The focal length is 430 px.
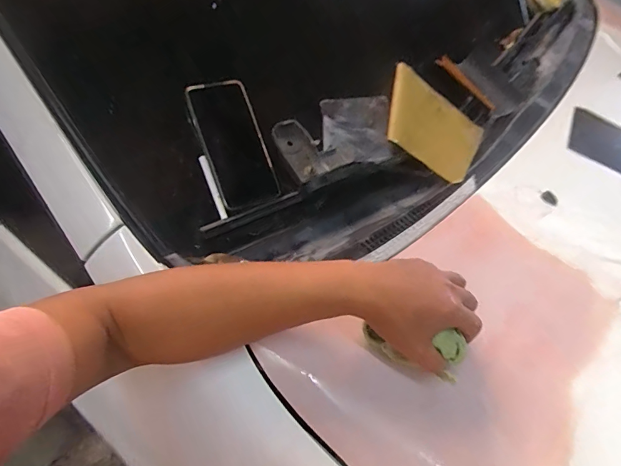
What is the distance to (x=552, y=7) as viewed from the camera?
1.167m

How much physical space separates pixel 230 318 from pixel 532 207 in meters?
0.491

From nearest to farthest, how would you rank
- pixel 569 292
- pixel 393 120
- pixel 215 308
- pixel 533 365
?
pixel 215 308 < pixel 533 365 < pixel 569 292 < pixel 393 120

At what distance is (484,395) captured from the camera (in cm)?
47.1

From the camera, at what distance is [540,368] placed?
494 millimetres

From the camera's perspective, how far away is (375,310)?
1.335 ft

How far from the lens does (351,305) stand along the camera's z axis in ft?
1.328

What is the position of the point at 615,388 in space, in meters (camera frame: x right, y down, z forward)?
(0.367, 0.187, 0.517)

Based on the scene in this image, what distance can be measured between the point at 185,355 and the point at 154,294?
0.220 ft

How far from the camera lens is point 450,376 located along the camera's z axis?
0.460 meters

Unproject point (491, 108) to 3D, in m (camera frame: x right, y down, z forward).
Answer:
(0.309, -0.213, 0.731)

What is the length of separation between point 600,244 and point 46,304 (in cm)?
70.0

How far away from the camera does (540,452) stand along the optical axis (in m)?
0.448

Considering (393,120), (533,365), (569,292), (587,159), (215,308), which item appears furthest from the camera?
(587,159)

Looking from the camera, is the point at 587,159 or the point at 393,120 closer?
the point at 393,120

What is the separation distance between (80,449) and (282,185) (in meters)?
1.340

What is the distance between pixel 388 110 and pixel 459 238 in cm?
24.1

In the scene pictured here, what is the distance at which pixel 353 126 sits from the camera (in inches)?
25.47

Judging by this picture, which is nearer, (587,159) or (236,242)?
(236,242)

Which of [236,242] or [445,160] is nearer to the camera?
[236,242]

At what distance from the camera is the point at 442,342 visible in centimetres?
42.8

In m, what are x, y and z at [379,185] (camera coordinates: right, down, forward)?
(0.101, -0.069, 0.626)

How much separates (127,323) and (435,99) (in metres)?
0.579
